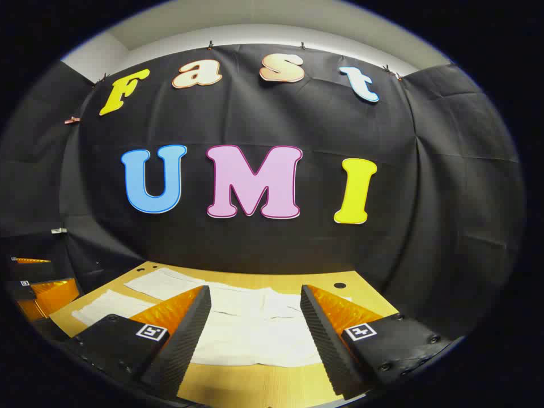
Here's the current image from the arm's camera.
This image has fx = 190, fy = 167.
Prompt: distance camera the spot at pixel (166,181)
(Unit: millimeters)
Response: 628 millimeters.

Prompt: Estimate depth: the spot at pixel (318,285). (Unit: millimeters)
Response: 713 millimeters.

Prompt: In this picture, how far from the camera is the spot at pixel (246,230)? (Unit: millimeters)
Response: 712 millimeters.

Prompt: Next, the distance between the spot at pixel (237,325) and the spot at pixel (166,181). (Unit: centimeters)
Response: 63.8 centimeters.

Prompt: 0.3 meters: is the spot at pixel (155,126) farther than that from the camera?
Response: Yes.

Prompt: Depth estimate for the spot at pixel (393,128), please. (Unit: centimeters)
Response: 68.1 centimeters.

